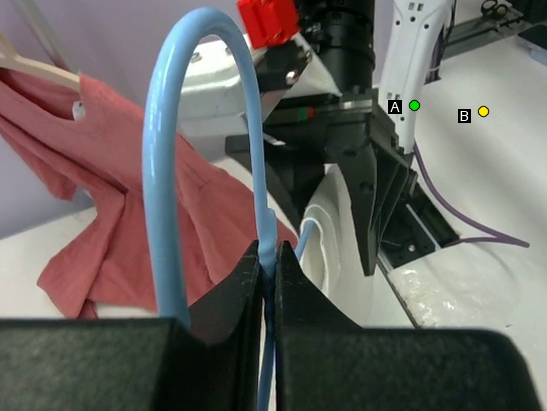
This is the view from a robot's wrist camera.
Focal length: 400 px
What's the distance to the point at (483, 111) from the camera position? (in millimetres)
About 728mm.

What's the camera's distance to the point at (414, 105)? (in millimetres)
About 482mm.

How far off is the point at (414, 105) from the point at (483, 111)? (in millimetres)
About 337mm.

